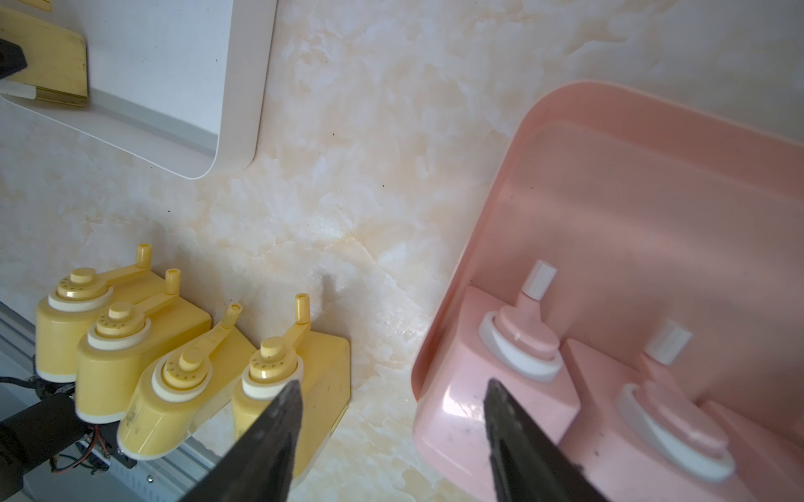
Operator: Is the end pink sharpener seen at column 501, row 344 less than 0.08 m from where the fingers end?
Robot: yes
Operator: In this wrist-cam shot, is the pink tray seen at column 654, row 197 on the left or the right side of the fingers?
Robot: right
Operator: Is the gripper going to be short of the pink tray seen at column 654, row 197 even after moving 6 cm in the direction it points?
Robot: yes
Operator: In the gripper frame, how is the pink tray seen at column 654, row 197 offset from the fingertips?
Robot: right by 0.139 m; up by 0.040 m; forward by 0.083 m
